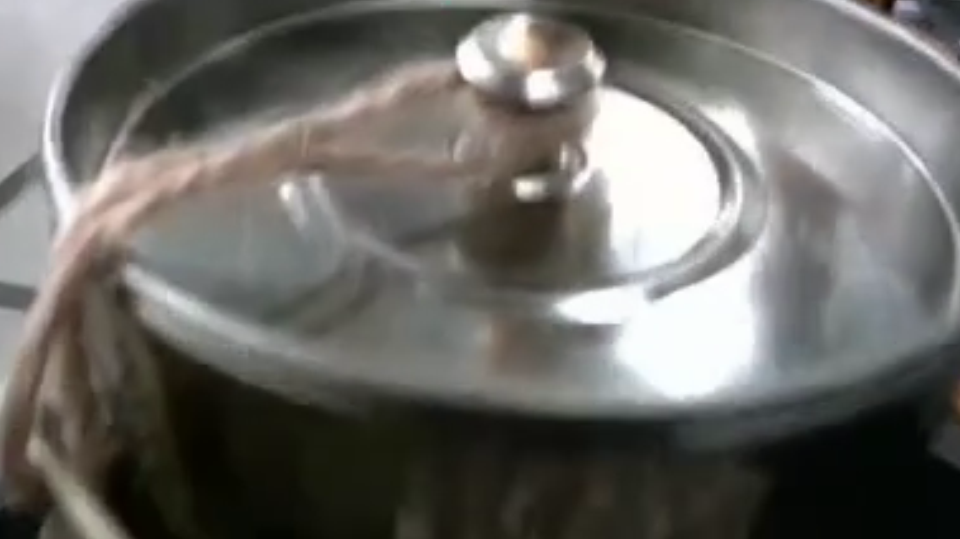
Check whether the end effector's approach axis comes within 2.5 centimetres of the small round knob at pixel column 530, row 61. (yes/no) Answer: No.
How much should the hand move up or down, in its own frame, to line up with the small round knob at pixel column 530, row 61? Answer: 4.6 centimetres up.
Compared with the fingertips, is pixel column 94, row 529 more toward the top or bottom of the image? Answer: Bottom.
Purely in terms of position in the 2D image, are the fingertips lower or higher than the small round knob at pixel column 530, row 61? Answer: Lower.
